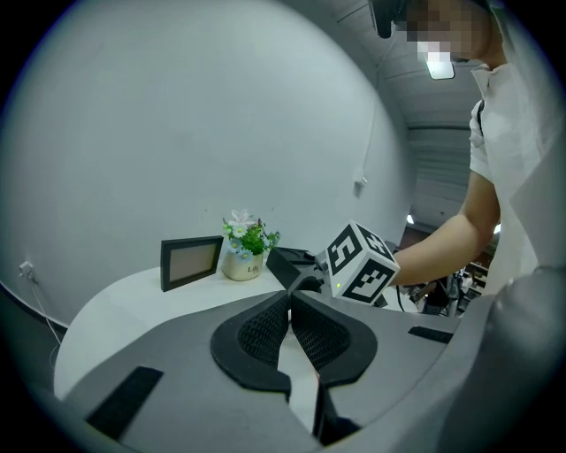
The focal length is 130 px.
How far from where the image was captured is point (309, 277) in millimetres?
229

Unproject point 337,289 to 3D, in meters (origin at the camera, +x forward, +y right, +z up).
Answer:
(0.132, 0.056, -0.070)

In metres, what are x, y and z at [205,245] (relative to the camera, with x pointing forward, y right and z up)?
(0.284, -0.188, -0.046)

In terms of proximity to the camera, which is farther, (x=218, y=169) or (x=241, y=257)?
(x=218, y=169)

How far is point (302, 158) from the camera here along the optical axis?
21.83 inches

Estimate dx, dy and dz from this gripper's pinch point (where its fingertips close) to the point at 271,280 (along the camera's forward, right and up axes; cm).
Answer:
(30.5, -5.4, -12.6)

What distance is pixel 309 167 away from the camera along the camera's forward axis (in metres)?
0.58

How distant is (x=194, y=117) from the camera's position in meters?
0.31

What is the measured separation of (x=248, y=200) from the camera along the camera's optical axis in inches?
19.05

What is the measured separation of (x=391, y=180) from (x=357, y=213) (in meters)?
0.69

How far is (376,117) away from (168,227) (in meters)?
1.45

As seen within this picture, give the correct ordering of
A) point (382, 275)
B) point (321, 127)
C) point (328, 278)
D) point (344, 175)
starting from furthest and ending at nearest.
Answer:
point (344, 175) > point (321, 127) > point (328, 278) > point (382, 275)

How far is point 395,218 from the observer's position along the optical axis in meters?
1.44

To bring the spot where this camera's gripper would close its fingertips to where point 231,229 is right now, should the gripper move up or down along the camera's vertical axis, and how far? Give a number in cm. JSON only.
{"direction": "up", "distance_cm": 4.4}

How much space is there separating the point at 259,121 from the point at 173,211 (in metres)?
0.43

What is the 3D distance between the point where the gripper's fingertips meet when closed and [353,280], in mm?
63

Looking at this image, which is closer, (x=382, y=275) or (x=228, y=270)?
(x=382, y=275)

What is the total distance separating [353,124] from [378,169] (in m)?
0.46

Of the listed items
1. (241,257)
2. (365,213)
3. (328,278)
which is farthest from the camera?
(365,213)

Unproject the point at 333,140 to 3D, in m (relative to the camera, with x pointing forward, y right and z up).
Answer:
(0.613, 0.250, 0.450)

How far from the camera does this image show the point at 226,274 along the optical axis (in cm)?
35.0

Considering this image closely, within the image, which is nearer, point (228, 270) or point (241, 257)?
point (241, 257)

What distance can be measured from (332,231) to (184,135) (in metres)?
0.82

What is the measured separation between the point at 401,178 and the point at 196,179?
1929mm

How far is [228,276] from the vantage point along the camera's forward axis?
1.138ft

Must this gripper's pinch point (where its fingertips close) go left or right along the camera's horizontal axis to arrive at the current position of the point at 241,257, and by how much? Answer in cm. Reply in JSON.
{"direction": "left", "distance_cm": 11.1}

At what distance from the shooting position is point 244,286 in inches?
13.39
